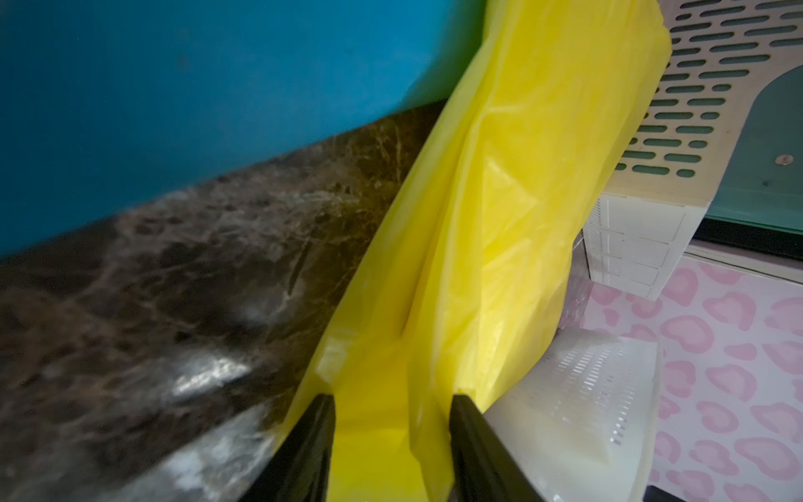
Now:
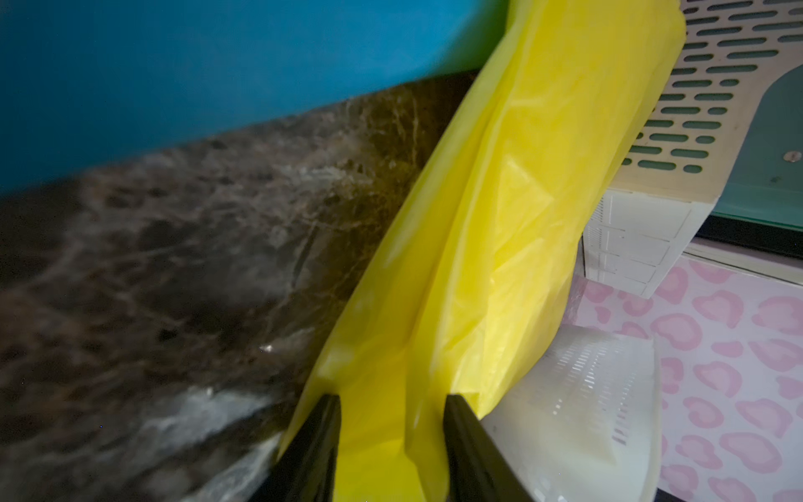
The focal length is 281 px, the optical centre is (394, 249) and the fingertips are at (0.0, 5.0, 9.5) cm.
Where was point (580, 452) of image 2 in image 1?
[577, 452]
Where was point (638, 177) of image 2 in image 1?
[632, 182]
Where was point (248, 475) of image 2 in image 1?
[252, 461]
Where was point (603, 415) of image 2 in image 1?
[601, 416]
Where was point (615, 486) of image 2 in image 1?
[609, 486]
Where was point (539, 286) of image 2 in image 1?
[529, 287]
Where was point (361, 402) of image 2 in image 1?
[356, 395]
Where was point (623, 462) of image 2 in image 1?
[616, 462]
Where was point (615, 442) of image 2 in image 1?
[610, 443]
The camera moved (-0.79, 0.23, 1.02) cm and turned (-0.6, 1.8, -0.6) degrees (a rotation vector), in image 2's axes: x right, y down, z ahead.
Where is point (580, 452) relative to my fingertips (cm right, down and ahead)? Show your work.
Same point in image 1: (577, 452)
Lens distortion: small
Without the rotation = (577, 452) rotated by (0.6, -1.8, 0.6) degrees = (561, 445)
Shift in x = 561 - 580 = -19 px
Pixels from centre = 561 - 394 = 167 px
Depth = (focal length × move right - pixels from centre × move ahead) / shift = (281 × (-0.79) - 167 × 1.02) / (-19) = (-221.99 - 170.34) / (-19) = -392.33 / (-19) = 20.6 cm
Right of the camera ≈ 13.7 cm
Down from the camera ≈ 13.9 cm
From the fingertips = (right, down, depth) - fingertips = (13.7, 13.9, 20.6) - (0.0, 5.0, 9.5) = (13.7, 8.9, 11.1) cm
Between the fingers? no
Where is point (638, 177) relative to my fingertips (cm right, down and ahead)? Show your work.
Same point in image 1: (632, 182)
Lens distortion: small
Without the rotation = (632, 182) rotated by (0.6, -1.8, 0.6) degrees = (618, 183)
Shift in x = 618 - 638 = -20 px
Pixels from centre = 618 - 394 = 224 px
Depth = (focal length × move right - pixels from centre × move ahead) / shift = (281 × (-0.79) - 224 × 1.02) / (-20) = (-221.99 - 228.48) / (-20) = -450.47 / (-20) = 22.5 cm
Right of the camera ≈ 19.6 cm
Down from the camera ≈ -5.4 cm
From the fingertips = (right, down, depth) - fingertips = (19.6, -5.4, 22.5) - (0.0, 5.0, 9.5) = (19.6, -10.4, 13.0) cm
Between the fingers? no
